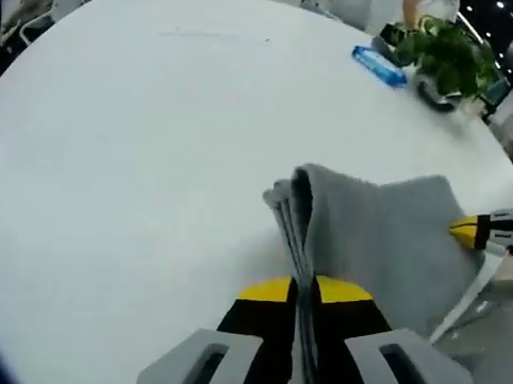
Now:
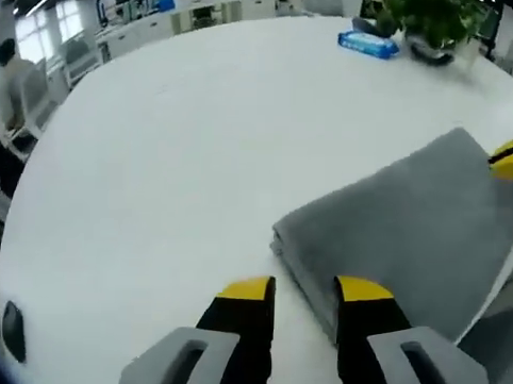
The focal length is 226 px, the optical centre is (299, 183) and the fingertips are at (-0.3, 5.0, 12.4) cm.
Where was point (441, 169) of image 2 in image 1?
[414, 209]
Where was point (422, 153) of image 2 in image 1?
[401, 188]
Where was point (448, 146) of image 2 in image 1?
[427, 190]
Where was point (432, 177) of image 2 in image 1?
[405, 214]
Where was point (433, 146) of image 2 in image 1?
[414, 185]
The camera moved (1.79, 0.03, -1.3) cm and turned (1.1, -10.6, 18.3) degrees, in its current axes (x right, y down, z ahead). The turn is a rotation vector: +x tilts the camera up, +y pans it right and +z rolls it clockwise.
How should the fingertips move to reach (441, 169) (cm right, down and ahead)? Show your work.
Same point in image 1: (414, 209)
Lens distortion: too large to triangulate
Depth by eye ≈ 22.9 cm
Right of the camera ≈ 16.8 cm
Down from the camera ≈ -1.6 cm
Offset = (right, down, depth) - fingertips = (16.8, -1.6, 22.9) - (-0.3, 5.0, 12.4) = (17.1, -6.6, 10.5) cm
Is that point where the fingertips would close? no
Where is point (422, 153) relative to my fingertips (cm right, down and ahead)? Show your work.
Same point in image 1: (401, 188)
Lens distortion: too large to triangulate
Depth by eye ≈ 24.3 cm
Right of the camera ≈ 14.9 cm
Down from the camera ≈ -3.6 cm
Offset = (right, down, depth) - fingertips = (14.9, -3.6, 24.3) - (-0.3, 5.0, 12.4) = (15.2, -8.6, 11.9) cm
Is that point where the fingertips would close? no
